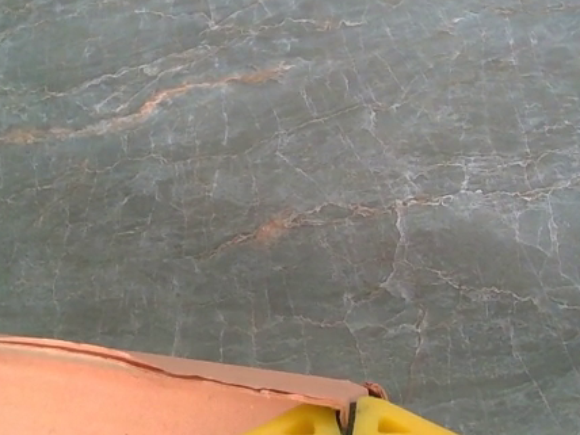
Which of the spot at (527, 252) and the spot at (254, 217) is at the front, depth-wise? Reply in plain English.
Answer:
The spot at (527, 252), I think.
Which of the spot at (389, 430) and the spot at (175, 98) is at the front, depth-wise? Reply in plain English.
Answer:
The spot at (389, 430), I think.
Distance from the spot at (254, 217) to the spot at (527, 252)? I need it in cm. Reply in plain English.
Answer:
Somewhere around 13.0 centimeters.
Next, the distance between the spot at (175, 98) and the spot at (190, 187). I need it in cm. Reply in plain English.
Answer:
6.3 centimeters or so.
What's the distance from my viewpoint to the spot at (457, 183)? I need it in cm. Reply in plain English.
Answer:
It's about 25.0 centimeters away.
